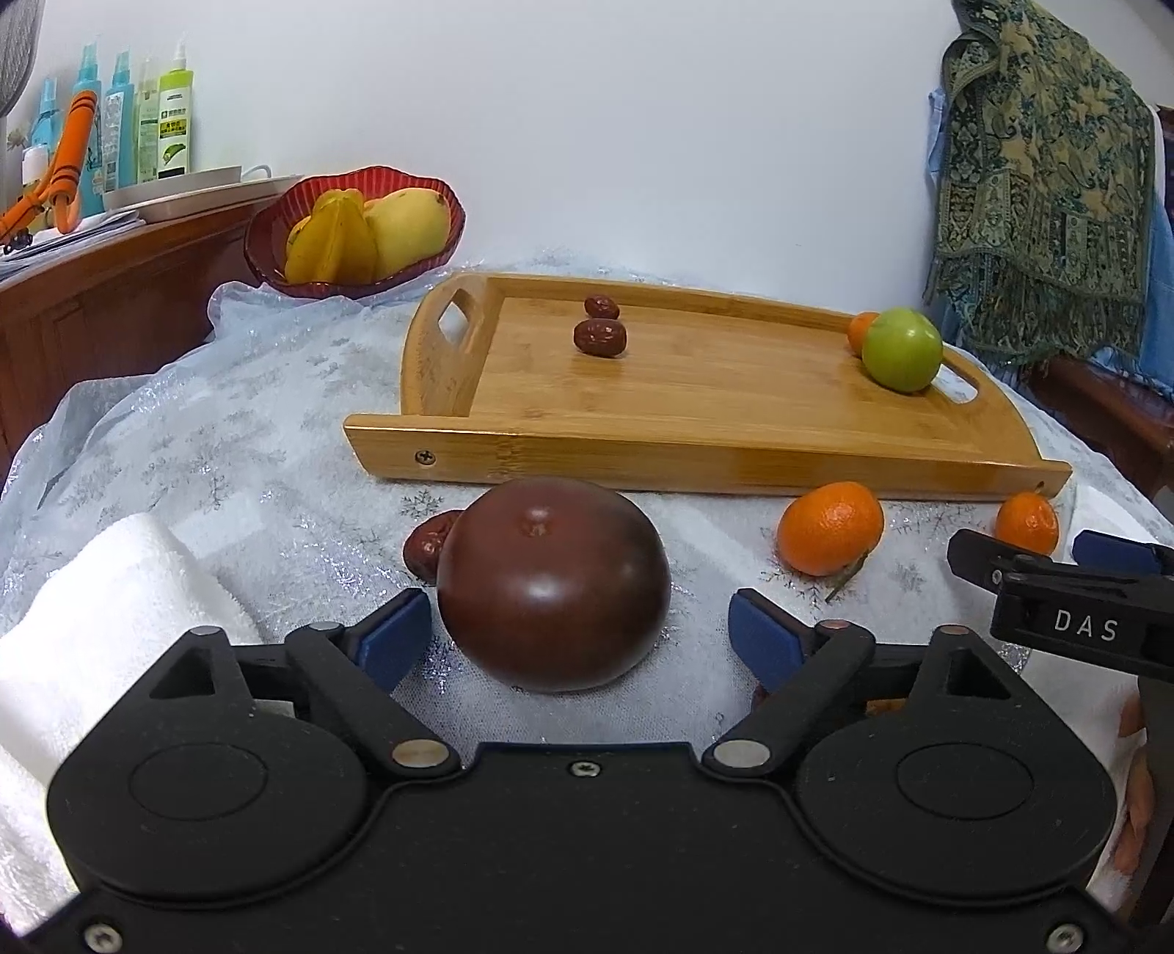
If the large dark purple fruit at <552, 581> should be pushed away from the green fruit at <902, 343>, do the fingers go on its right or left side in the camera image? Answer: Right
If I exchange the positions of the green fruit at <902, 343> and the large dark purple fruit at <552, 581>, which way does the green fruit at <902, 343> travel in this photo, right or left? Answer: Left
